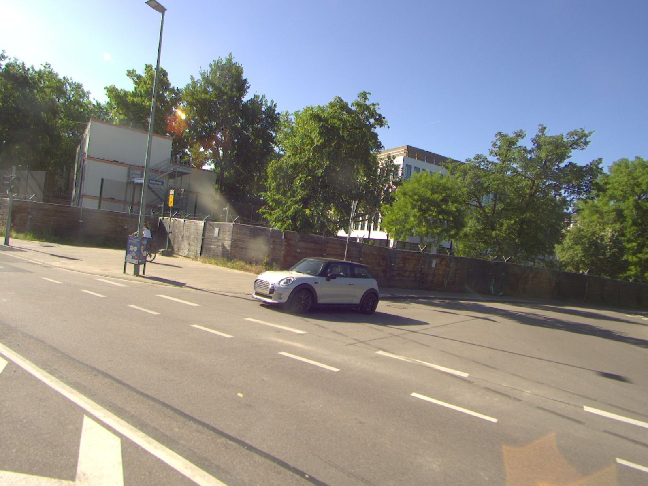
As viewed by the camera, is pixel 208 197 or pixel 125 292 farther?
pixel 208 197

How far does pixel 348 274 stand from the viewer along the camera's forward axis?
11.6 meters

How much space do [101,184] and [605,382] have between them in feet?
107

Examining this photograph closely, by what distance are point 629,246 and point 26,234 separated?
59.7 metres

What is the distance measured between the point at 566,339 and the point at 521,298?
63.4 feet

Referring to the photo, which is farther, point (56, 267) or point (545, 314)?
point (545, 314)

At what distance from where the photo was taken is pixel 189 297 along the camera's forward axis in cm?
1020

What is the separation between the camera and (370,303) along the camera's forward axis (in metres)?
11.6

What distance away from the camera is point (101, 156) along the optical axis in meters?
30.0

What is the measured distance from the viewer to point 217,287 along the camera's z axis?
1299 centimetres

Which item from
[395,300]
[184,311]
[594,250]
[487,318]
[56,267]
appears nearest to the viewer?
[184,311]

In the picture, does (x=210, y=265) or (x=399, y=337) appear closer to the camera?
(x=399, y=337)

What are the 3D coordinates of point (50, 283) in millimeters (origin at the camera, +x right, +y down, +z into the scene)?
(-6711, 947, 9456)

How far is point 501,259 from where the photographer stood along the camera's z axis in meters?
33.8

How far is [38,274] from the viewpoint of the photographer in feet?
35.0

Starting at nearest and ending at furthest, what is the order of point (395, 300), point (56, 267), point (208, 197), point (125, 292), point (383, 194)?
point (125, 292)
point (56, 267)
point (395, 300)
point (208, 197)
point (383, 194)

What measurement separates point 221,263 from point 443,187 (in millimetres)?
14673

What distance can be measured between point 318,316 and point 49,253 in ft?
43.7

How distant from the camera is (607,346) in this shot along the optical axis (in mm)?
12020

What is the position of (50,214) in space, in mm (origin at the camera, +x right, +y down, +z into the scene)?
(-15839, -1610, 22469)

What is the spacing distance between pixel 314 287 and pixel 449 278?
17.7 metres

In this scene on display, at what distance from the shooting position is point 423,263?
24.3 metres

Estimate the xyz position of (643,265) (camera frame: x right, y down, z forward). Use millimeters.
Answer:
(37904, 2590, 49360)
